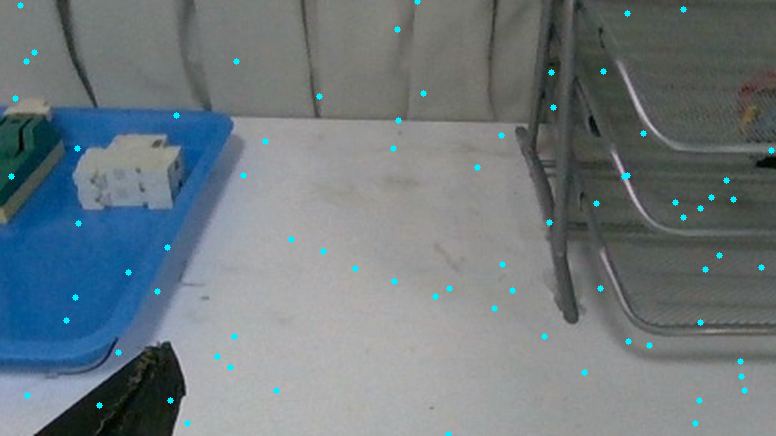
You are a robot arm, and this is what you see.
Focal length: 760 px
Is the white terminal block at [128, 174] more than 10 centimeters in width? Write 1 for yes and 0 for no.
0

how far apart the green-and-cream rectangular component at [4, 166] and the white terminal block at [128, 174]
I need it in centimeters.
About 10.8 centimeters.

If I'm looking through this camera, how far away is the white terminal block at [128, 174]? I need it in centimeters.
About 59.3 centimeters.

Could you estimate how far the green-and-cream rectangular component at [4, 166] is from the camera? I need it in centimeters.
About 61.0 centimeters.

